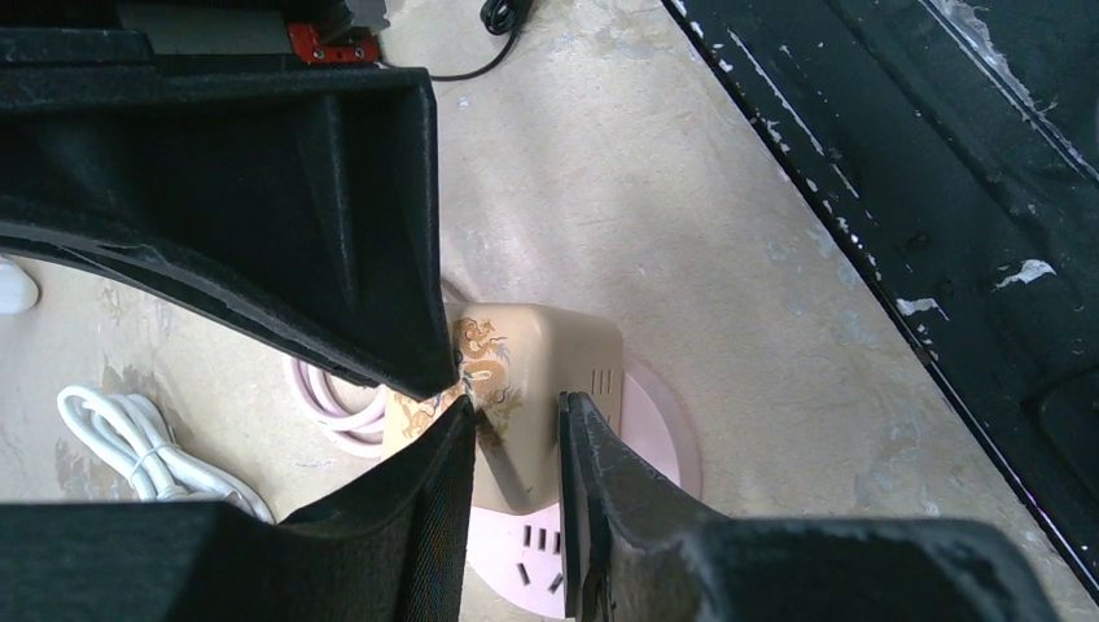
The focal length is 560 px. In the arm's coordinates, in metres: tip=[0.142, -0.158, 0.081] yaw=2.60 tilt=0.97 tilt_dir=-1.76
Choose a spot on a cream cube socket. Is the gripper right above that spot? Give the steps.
Cream cube socket: at (535, 350)
Spot straight below the gripper: (528, 407)
Gap right in the image ~ 0.004 m
Gap up in the image ~ 0.015 m
Image right, in the arm's axes = (cos(yaw), sin(yaw)) = (cos(2.60), sin(2.60)) = (-0.857, 0.516)
Image up, in the arm's axes = (-sin(yaw), cos(yaw)) = (-0.516, -0.857)
Move = gap right * image right + gap up * image up = 0.004 * (-0.857, 0.516) + 0.015 * (-0.516, -0.857) = (-0.011, -0.011) m
Goal = tip + move = (0.142, -0.158) + (-0.011, -0.011) = (0.131, -0.169) m
Distance to move = sqrt((-0.011)**2 + (-0.011)**2) = 0.016 m
Lined up (within 0.02 m)? 0.016 < 0.02, so yes
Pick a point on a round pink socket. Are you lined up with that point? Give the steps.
Round pink socket: at (513, 550)
Spot straight below the gripper: (528, 407)
Gap right in the image ~ -0.036 m
Gap up in the image ~ -0.061 m
Image right, in the arm's axes = (cos(yaw), sin(yaw)) = (cos(2.60), sin(2.60)) = (-0.857, 0.516)
Image up, in the arm's axes = (-sin(yaw), cos(yaw)) = (-0.516, -0.857)
Move = gap right * image right + gap up * image up = -0.036 * (-0.857, 0.516) + (-0.061) * (-0.516, -0.857) = (0.062, 0.034) m
Goal = tip + move = (0.142, -0.158) + (0.062, 0.034) = (0.204, -0.124) m
Distance to move = sqrt(0.062**2 + 0.034**2) = 0.071 m
Lined up (within 0.02 m)? 0.071 >= 0.02, so no
